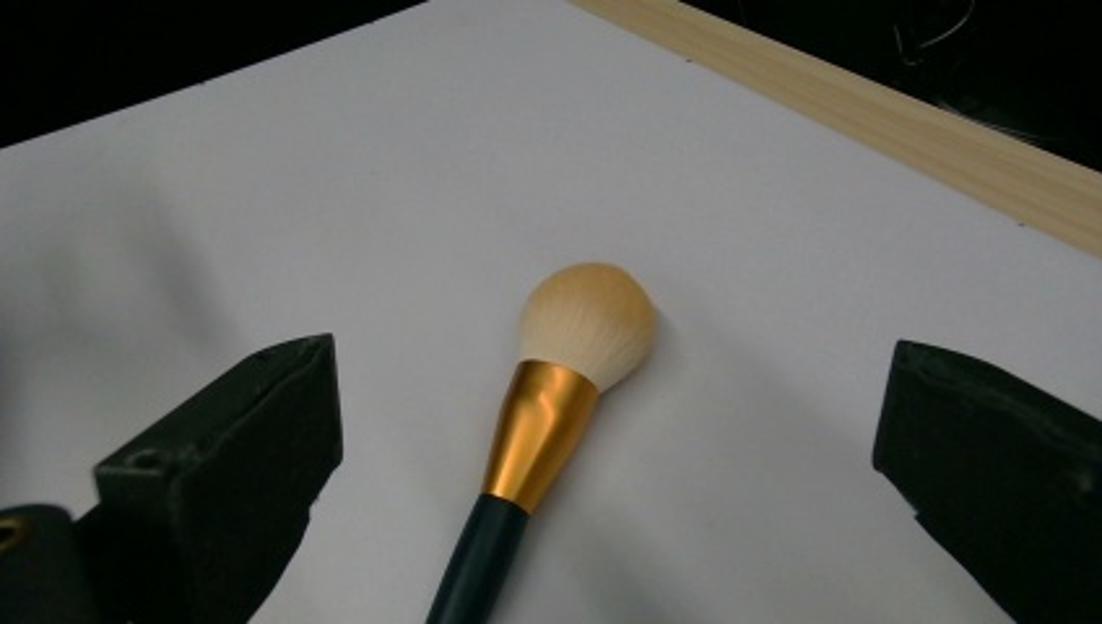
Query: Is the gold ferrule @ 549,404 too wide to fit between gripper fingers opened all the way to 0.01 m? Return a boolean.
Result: True
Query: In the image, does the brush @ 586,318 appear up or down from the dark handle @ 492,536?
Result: up
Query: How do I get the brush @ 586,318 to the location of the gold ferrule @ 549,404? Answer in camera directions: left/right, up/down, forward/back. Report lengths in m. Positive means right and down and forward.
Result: (-0.012, +0.027, -0.011)
